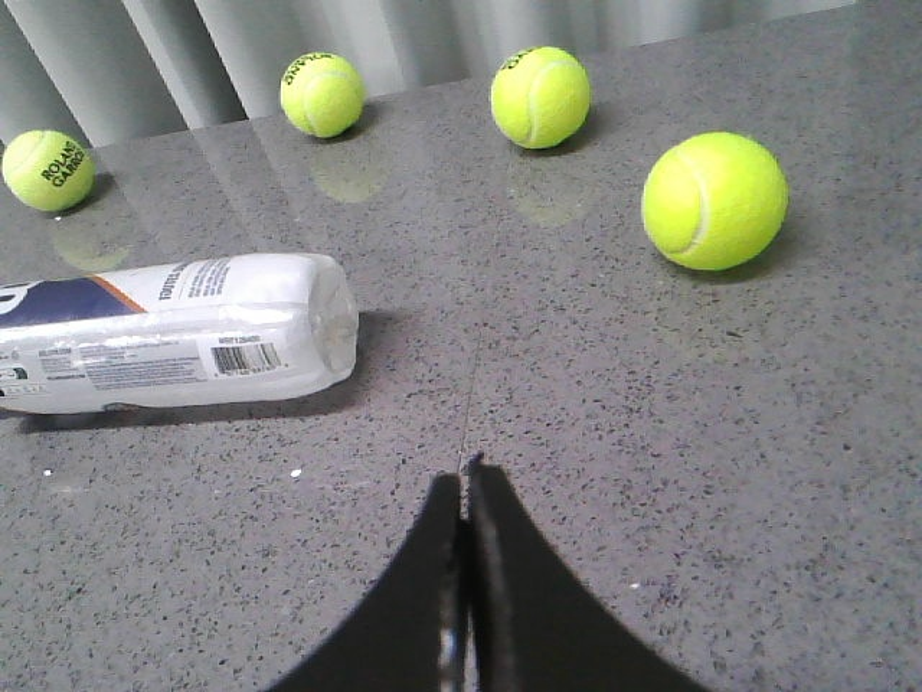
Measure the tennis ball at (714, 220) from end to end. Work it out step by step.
True size ≈ 6.4 cm
Opposite edges: (714, 133), (714, 268)
Apparent size = 268 - 133 = 135 px
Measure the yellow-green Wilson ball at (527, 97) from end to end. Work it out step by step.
True size ≈ 6.6 cm
Opposite edges: (491, 97), (591, 97)
Apparent size = 591 - 491 = 100 px
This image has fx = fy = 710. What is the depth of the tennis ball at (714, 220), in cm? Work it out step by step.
Distance from the camera = focal length * true size / apparent size = 710 * 6.4 / 135 = 33.7 cm
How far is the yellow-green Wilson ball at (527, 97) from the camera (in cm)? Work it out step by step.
Distance from the camera = focal length * true size / apparent size = 710 * 6.6 / 100 = 46.9 cm
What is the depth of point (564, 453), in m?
0.301
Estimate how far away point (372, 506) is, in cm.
30.5
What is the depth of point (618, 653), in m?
0.066
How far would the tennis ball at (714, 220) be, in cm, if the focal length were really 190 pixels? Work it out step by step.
Distance from the camera = focal length * true size / apparent size = 190 * 6.4 / 135 = 9.0 cm
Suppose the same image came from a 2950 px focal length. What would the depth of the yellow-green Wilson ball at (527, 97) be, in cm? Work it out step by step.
Distance from the camera = focal length * true size / apparent size = 2950 * 6.6 / 100 = 194.7 cm
